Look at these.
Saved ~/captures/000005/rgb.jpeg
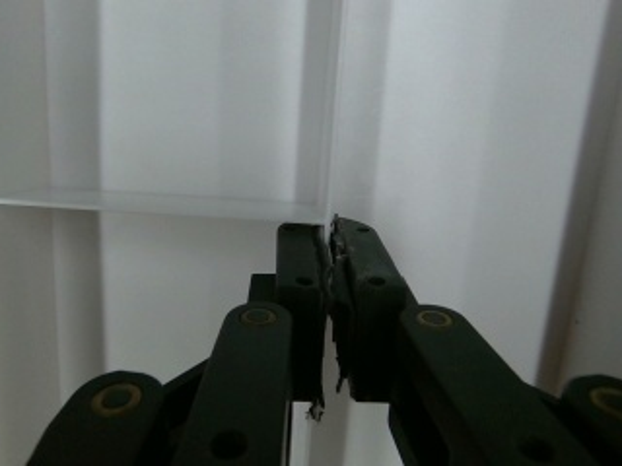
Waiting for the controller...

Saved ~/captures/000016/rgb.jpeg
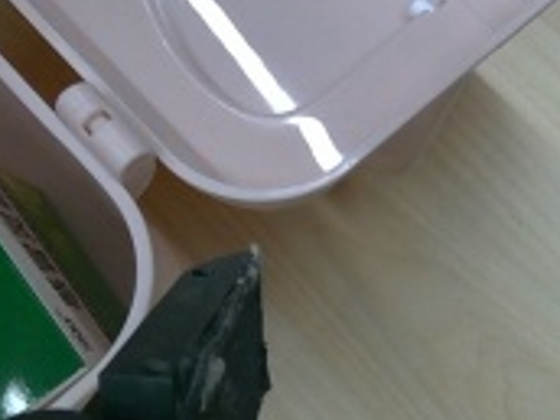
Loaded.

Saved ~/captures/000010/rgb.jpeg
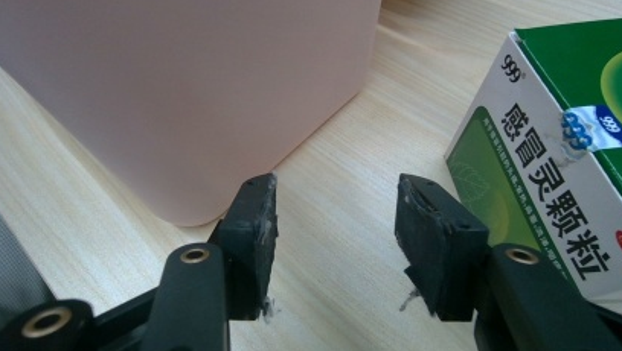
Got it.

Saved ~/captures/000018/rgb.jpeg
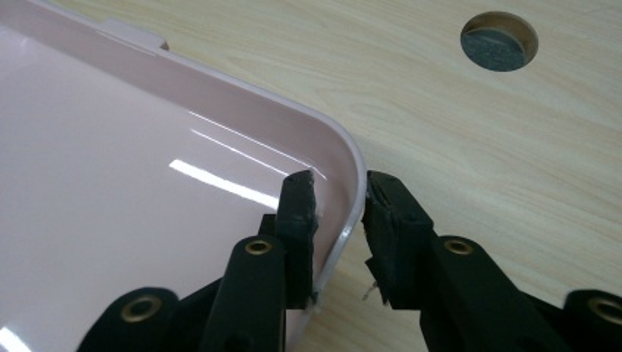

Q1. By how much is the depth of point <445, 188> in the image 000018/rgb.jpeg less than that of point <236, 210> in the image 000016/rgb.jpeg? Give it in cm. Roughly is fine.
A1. 8

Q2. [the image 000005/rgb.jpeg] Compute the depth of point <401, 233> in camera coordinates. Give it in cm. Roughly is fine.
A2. 17

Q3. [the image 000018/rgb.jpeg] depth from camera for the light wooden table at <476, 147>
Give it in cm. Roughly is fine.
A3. 19

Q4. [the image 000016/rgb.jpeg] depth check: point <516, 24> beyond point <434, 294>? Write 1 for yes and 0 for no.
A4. 0

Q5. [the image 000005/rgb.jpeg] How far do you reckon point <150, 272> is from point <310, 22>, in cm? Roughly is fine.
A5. 12

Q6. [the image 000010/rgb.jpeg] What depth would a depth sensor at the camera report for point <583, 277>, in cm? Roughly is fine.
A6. 10

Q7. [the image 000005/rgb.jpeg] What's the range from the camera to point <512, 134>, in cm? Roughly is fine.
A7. 17

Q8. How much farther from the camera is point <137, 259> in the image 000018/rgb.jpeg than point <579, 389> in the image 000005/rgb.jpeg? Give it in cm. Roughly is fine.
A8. 10

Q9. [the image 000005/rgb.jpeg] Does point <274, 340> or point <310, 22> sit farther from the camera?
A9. point <310, 22>

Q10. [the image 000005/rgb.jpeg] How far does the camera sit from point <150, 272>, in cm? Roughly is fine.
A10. 17

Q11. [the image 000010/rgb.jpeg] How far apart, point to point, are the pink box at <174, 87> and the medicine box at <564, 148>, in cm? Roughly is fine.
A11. 12

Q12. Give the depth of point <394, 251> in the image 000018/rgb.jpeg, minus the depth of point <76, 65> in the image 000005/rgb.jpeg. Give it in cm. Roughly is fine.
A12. -8

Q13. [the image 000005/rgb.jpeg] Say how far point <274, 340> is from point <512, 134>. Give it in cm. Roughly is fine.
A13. 14

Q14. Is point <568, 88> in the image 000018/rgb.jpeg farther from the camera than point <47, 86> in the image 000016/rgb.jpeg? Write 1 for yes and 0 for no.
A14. 0

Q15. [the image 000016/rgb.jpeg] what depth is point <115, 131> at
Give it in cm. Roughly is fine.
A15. 14

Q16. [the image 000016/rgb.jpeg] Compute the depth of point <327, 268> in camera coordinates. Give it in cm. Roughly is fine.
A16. 26

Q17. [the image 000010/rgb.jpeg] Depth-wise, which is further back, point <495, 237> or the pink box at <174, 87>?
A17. point <495, 237>

